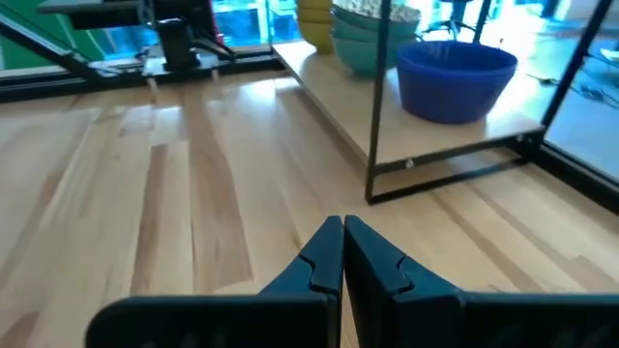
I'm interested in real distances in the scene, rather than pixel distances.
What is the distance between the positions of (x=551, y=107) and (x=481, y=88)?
0.280ft

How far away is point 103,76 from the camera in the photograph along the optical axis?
520 mm

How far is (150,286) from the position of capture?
0.764 ft

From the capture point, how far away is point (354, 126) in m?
0.326

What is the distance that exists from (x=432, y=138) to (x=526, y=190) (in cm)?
10.5

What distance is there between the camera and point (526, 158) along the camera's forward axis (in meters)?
0.347

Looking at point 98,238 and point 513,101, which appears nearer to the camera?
point 98,238

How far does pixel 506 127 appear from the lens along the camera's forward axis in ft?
1.031

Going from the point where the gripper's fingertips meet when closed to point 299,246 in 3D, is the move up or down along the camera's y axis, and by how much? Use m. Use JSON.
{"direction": "down", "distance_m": 0.039}

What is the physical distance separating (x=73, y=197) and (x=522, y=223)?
0.422m

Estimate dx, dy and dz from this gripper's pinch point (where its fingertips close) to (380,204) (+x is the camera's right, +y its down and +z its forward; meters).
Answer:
(0.049, 0.008, 0.188)

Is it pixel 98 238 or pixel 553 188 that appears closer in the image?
pixel 98 238

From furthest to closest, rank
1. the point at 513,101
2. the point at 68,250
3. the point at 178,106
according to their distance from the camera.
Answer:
the point at 178,106
the point at 513,101
the point at 68,250

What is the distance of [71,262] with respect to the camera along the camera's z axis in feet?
0.823

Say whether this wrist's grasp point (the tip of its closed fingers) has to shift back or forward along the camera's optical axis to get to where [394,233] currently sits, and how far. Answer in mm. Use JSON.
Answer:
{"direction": "forward", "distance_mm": 159}

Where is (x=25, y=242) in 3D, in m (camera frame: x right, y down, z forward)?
(-0.248, 0.056, 0.268)

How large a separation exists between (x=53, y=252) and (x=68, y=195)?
0.079 m

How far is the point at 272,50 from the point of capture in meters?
0.612

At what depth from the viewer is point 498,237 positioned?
26.2 centimetres

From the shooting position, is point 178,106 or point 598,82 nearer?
point 178,106

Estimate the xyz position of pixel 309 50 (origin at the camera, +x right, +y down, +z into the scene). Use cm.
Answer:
(-1.1, -20.9, 53.0)

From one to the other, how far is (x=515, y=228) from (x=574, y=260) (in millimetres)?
44

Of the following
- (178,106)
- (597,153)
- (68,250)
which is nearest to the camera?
(68,250)

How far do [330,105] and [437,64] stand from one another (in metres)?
0.135

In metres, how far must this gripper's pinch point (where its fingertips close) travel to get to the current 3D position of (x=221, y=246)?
0.180

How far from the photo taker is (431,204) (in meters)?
0.295

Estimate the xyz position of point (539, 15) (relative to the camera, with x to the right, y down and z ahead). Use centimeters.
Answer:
(287.0, -206.3, 406.1)
